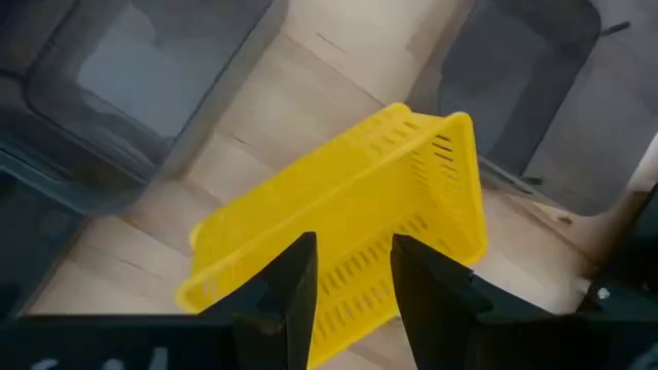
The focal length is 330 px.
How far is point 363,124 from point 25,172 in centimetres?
19.0

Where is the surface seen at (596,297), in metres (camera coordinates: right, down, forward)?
(0.232, 0.095, 0.283)

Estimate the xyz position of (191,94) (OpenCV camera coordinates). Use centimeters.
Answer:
(-10.0, -6.9, 24.5)

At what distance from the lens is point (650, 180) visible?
1.009 ft

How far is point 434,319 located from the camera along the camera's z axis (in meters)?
0.075

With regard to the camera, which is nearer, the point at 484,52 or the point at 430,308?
the point at 430,308

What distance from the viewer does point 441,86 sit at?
0.888 ft

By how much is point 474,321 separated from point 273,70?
0.233 meters

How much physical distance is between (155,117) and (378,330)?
0.245 meters

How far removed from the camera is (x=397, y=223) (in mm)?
267

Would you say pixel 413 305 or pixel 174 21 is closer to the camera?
pixel 413 305

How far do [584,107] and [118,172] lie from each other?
1.274 feet

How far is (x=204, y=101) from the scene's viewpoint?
9.70 inches

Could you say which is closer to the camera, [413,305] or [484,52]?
[413,305]

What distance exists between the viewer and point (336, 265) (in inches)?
10.18

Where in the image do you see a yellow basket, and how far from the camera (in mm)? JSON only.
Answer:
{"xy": [350, 220], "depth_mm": 261}

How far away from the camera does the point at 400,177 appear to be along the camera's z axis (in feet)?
0.853

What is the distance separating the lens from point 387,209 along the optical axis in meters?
0.264
